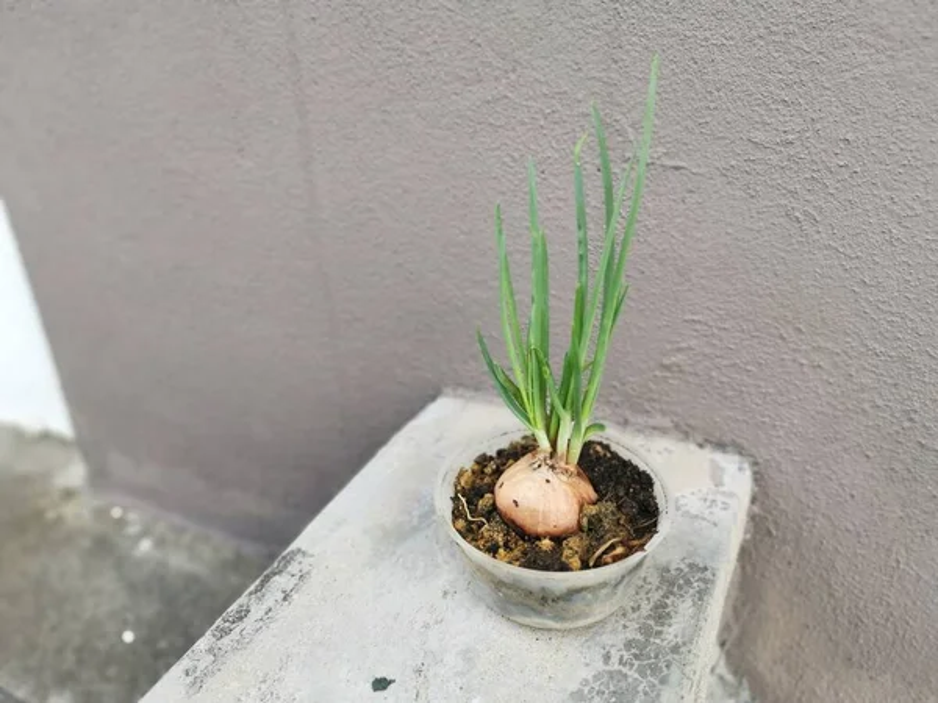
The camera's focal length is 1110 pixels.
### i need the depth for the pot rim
In camera coordinates, the pot rim has a depth of 53.5cm.

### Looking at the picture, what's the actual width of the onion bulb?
The real-world width of the onion bulb is close to 5.0cm.

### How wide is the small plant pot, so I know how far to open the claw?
A grasp on the small plant pot requires a jaw opening of about 10.2cm.

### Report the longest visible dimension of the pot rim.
End to end, the pot rim spans about 12.2cm.

